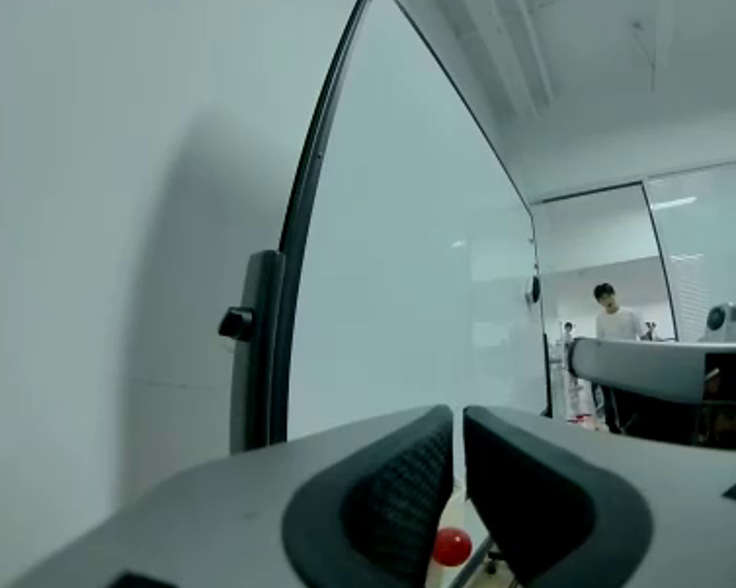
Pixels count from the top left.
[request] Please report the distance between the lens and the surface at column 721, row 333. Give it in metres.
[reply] 0.111
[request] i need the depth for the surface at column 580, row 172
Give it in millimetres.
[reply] 1815
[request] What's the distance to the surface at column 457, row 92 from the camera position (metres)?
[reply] 0.567
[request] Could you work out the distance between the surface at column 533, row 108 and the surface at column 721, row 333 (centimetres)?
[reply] 276.6
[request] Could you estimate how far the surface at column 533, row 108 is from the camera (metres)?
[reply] 1.984
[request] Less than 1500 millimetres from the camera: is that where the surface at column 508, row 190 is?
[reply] Yes.
